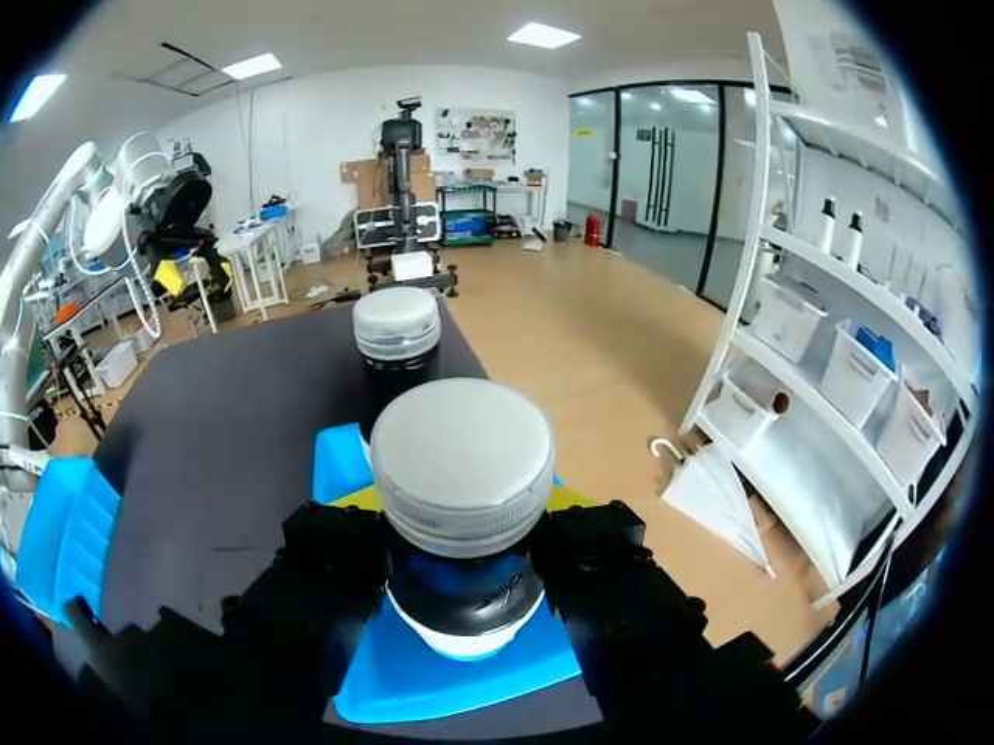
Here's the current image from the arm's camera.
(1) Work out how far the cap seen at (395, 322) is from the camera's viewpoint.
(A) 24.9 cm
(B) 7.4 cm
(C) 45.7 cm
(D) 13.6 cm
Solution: D
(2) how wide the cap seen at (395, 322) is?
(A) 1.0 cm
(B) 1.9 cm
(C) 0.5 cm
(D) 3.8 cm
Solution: D
